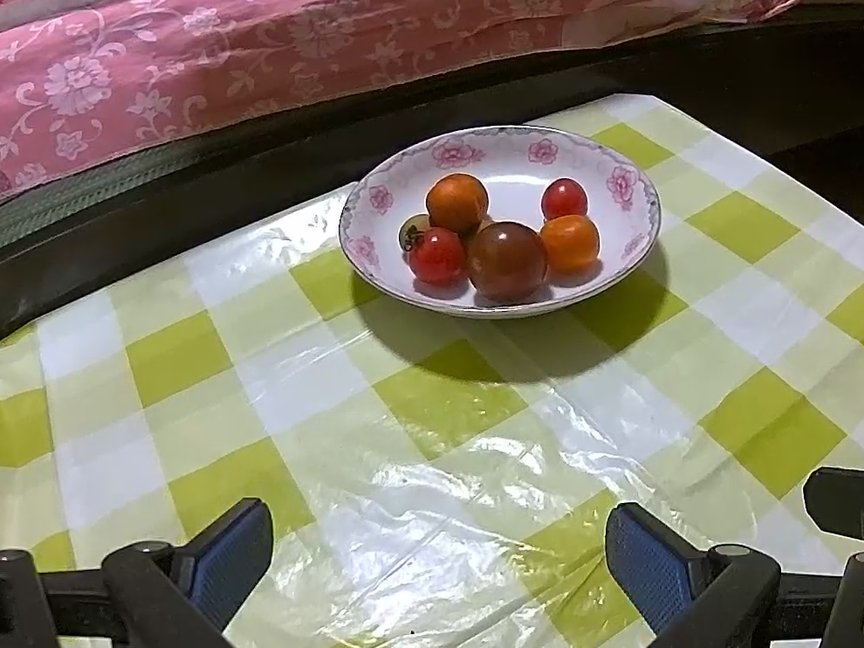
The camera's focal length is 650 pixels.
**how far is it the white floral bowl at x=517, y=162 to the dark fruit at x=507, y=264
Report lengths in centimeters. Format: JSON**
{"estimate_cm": 13.0}

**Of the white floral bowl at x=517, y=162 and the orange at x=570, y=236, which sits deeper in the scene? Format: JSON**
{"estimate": "white floral bowl"}

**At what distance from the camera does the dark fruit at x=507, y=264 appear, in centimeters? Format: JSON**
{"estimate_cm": 32.1}

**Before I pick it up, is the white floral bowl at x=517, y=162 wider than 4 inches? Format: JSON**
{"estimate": true}

